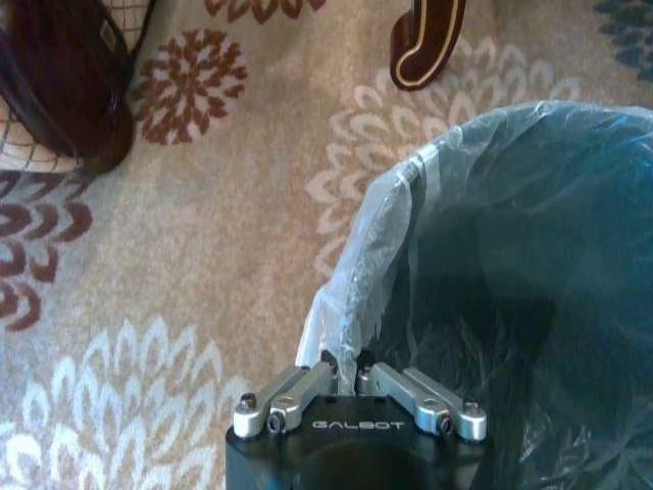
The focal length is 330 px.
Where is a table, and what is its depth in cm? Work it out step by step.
Location: (423, 40)
Edge pixels: (391, 38), (453, 48)
Size in the image = √((453 − 391)² + (48 − 38)²) = 63 px
True size ≈ 9.2 cm
Depth = focal length × true size ÷ size in the image = 330 × 9.2 ÷ 63 = 48.2 cm
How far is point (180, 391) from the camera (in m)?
0.411
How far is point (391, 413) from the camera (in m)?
0.139
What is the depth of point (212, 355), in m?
0.423
